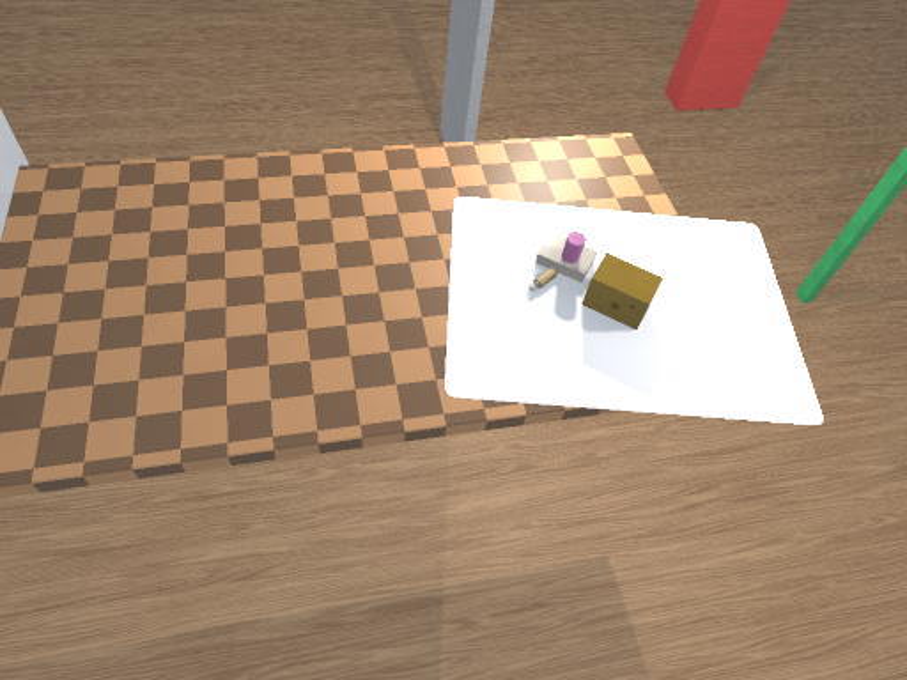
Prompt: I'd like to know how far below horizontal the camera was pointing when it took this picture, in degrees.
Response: Approx. 53°.

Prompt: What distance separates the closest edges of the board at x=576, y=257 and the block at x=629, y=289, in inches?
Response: Approx. 0.7 inches.

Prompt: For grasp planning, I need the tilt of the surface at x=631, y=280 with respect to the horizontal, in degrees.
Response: Approx. 0°.

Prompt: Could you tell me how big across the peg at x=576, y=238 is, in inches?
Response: Approx. 1.1 inches.

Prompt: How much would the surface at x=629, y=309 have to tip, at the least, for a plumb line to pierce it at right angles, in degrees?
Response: Approx. 90°.

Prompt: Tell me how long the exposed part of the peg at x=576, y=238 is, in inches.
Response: Approx. 1.6 inches.

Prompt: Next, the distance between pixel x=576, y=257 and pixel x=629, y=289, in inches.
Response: Approx. 4.3 inches.

